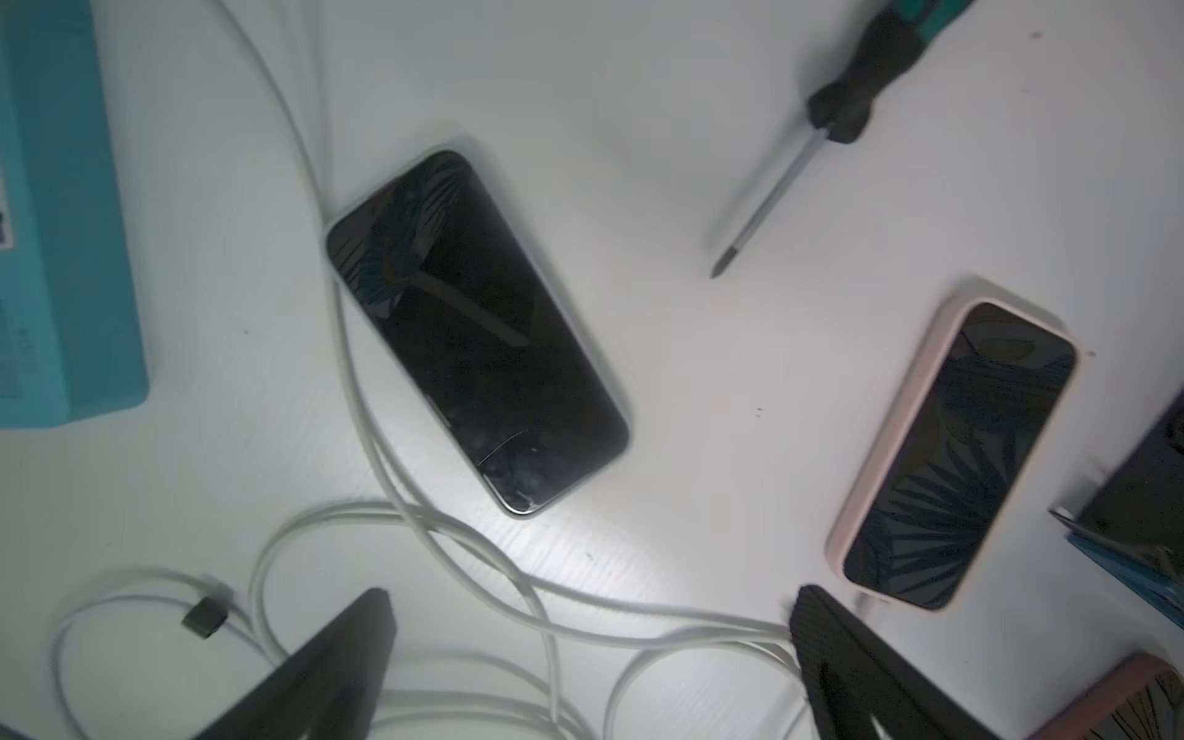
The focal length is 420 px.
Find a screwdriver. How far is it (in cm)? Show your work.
Position in the image: (898, 34)
Edges: (808, 110), (847, 143)
Size in the image = √((847 − 808)² + (143 − 110)²) = 51 px
True size ≈ 2.1 cm
Depth = focal length × true size ÷ size in the image = 420 × 2.1 ÷ 51 = 17.3 cm
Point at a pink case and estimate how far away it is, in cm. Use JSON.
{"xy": [951, 314], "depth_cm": 20.2}
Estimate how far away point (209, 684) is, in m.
0.21
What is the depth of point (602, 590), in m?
0.21
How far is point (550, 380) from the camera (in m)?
0.19
